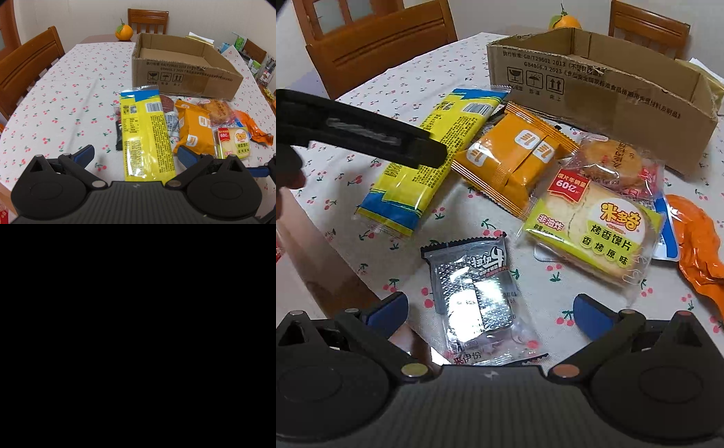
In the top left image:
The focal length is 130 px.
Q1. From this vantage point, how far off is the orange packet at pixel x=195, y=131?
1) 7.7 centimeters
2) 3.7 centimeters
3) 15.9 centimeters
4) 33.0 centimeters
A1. 3

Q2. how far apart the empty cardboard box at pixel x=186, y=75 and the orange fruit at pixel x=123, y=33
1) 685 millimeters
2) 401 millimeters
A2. 2

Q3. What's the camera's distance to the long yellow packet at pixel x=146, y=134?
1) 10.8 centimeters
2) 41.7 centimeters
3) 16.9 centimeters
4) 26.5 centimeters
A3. 3

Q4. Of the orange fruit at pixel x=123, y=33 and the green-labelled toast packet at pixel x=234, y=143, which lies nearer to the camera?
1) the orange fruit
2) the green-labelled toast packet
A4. 2

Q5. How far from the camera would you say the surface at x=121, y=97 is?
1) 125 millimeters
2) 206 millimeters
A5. 2

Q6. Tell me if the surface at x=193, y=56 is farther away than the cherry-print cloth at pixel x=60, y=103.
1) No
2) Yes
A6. 2

